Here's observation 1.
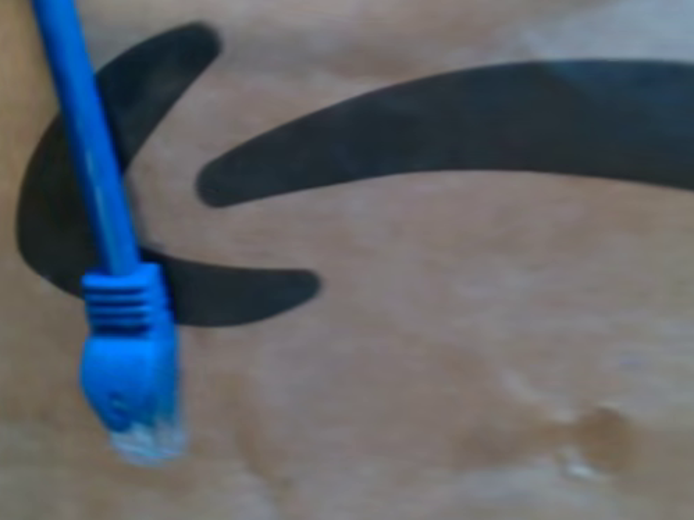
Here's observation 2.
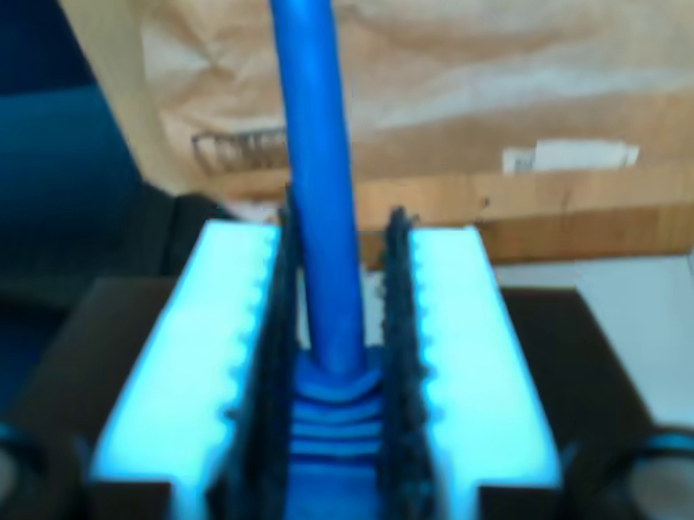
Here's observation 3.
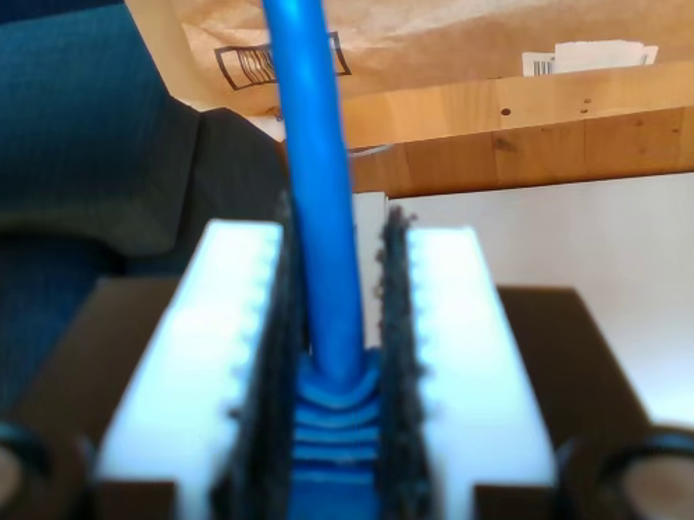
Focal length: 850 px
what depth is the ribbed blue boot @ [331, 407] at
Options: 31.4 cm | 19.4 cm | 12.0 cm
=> 12.0 cm
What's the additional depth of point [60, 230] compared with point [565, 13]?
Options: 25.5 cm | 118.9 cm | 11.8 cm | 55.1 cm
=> 55.1 cm
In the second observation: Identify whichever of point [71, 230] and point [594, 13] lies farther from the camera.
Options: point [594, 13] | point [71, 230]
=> point [71, 230]
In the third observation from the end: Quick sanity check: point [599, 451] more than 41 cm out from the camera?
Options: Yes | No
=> No
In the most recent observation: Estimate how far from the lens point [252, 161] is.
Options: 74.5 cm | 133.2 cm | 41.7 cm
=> 133.2 cm
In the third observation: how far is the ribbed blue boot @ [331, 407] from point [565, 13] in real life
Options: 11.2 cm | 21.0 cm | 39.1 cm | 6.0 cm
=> 39.1 cm
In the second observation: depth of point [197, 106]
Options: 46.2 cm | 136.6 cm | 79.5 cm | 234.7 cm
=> 46.2 cm
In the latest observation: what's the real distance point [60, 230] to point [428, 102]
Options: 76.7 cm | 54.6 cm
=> 54.6 cm
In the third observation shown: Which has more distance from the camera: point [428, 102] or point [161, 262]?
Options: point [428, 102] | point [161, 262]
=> point [161, 262]
